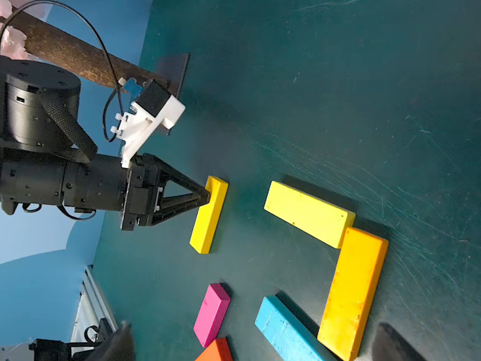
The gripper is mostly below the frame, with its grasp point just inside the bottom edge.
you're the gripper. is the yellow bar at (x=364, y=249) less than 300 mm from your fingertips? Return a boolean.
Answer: True
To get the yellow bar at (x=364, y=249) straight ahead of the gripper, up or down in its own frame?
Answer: Down
